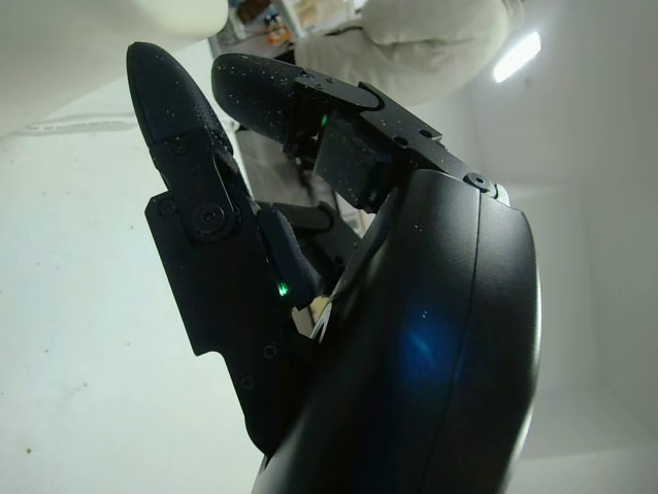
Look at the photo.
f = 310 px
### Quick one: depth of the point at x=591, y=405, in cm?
247.7 cm.

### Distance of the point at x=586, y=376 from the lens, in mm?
2531 mm.

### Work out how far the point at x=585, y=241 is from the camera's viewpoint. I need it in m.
2.298 m.

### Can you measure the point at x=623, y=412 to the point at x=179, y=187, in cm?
347.5 cm.

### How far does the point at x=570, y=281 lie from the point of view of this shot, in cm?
242.3 cm.

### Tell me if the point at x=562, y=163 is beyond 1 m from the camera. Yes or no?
Yes.

